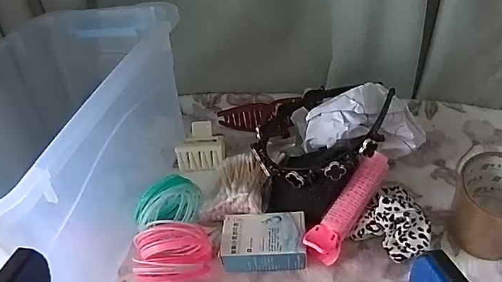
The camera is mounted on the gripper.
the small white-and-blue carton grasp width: 2.6 inches
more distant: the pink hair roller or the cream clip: the cream clip
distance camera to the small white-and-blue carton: 13.1 inches
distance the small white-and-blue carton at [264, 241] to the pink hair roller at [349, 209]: 2.8 inches
